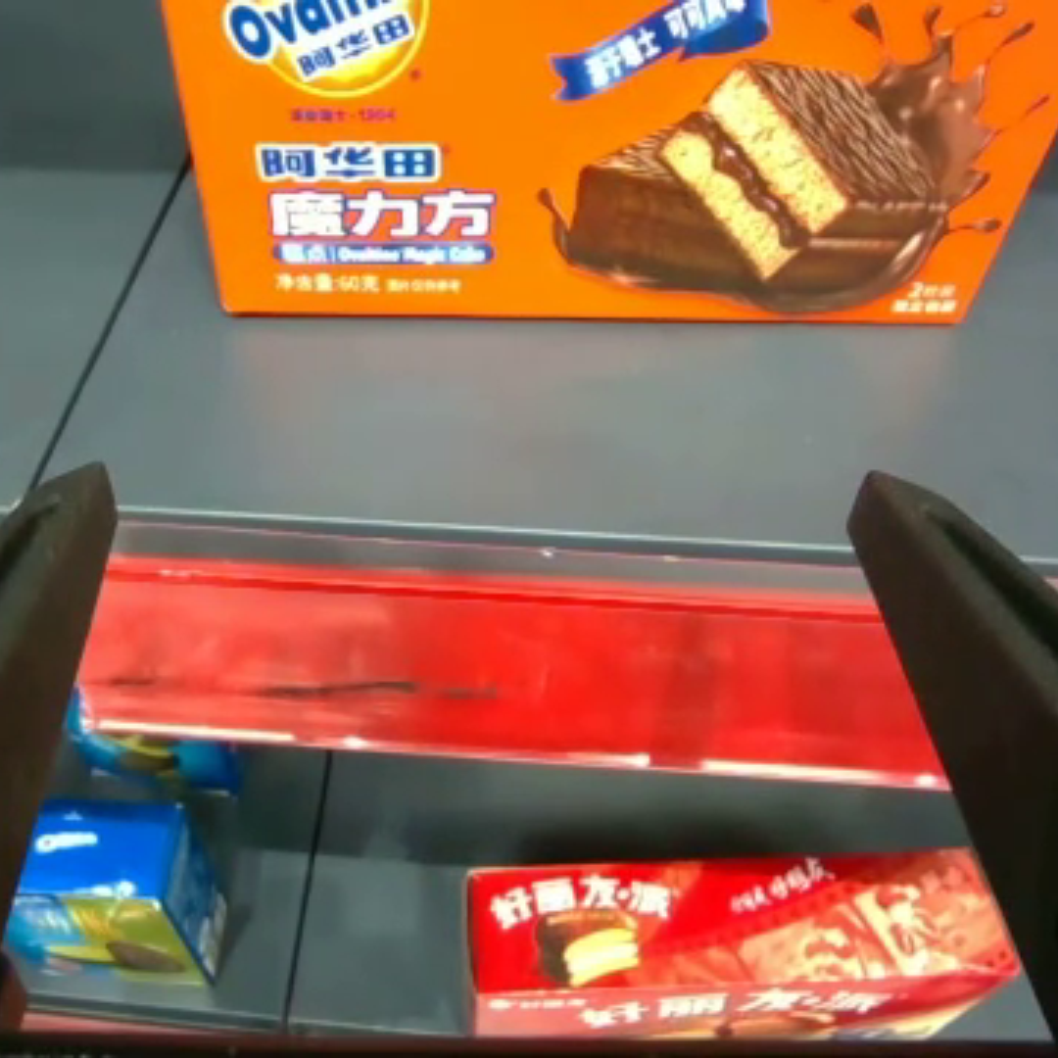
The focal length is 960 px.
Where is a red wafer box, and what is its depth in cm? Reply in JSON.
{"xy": [800, 944], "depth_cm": 44.9}
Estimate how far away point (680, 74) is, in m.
0.201
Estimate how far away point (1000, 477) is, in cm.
21.1
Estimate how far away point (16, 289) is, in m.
0.261
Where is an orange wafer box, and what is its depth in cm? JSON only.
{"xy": [624, 160], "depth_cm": 21.6}
